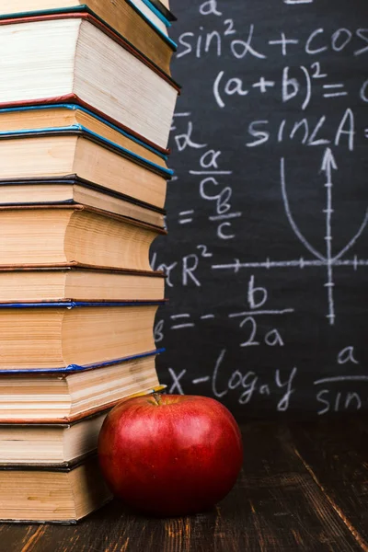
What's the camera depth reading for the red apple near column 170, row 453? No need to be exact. about 597 mm
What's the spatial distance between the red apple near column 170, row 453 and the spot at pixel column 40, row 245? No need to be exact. about 136 mm
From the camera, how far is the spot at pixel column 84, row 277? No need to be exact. about 612 mm
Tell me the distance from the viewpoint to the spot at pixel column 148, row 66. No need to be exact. about 672 mm
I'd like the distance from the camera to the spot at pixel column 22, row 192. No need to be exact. about 600 mm
